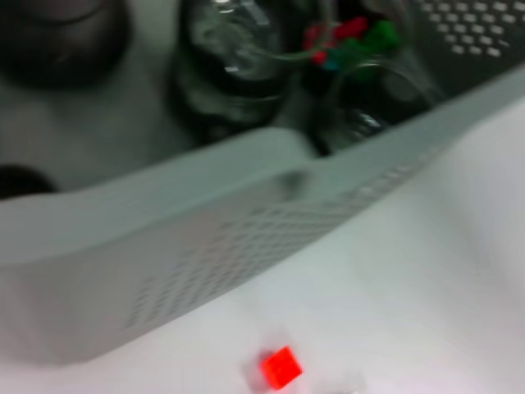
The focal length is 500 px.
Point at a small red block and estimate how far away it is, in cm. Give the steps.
Location: (281, 368)
Edge pixels: (265, 378), (295, 360)
Size in the image = √((295 − 265)² + (378 − 360)²) = 35 px
Real size ≈ 1.8 cm
Depth = focal length × real size / size in the image = 500 × 1.8 / 35 = 25.7 cm
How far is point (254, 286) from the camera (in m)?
0.279
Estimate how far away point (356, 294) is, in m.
0.295
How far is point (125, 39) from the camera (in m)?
0.285
